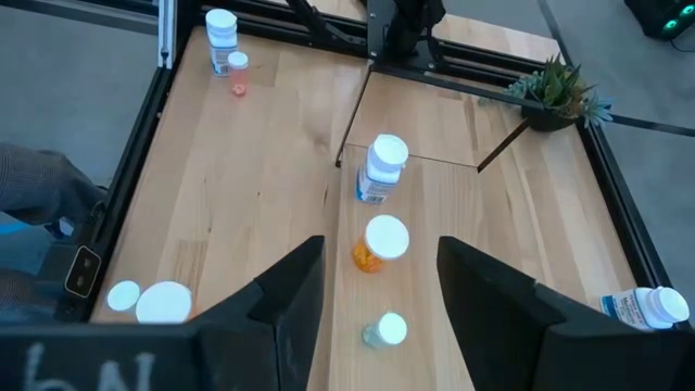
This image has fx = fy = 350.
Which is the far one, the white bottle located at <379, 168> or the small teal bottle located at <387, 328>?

white bottle

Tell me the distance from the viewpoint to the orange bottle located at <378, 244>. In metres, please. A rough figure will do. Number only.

0.34

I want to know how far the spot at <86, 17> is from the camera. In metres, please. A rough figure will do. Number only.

1.53

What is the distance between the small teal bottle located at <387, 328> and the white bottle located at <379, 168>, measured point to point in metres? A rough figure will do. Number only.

0.16

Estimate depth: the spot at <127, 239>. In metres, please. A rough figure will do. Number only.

0.40

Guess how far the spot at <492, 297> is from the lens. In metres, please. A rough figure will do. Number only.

0.07

